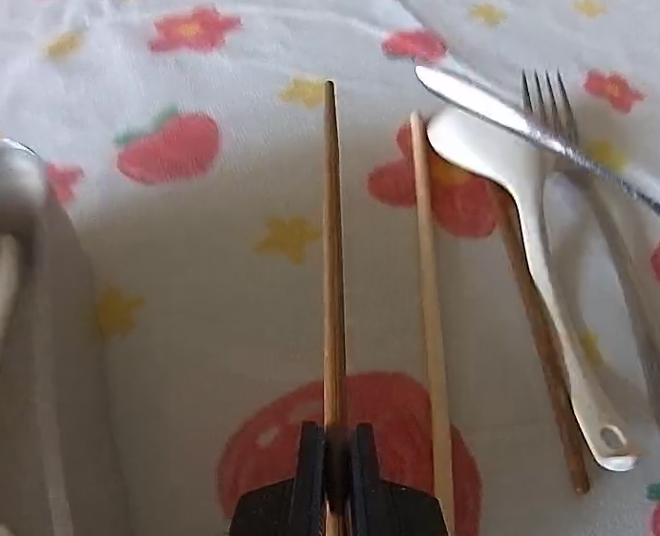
Give me the range from the camera to the spot at (x=541, y=287). [cm]
=> 20.3 centimeters.
Need the closer of the spot at (x=15, y=314) and the spot at (x=155, y=52) to the camera.
=> The spot at (x=15, y=314).
What distance separates the spot at (x=41, y=10) from the spot at (x=408, y=461)? [cm]
=> 39.0 centimeters.
Does the camera see the spot at (x=41, y=10) at a greater distance than the spot at (x=408, y=461)? Return a boolean.
=> True
Could you check which is nearer to the camera, the spot at (x=426, y=202) or the spot at (x=485, y=430)?
=> The spot at (x=485, y=430).
what is distance between the spot at (x=15, y=314) and the spot at (x=426, y=202)
[cm]
=> 16.6 centimeters.
Could you work out the distance between the spot at (x=485, y=430) and the spot at (x=541, y=287)? [cm]
=> 5.9 centimeters.
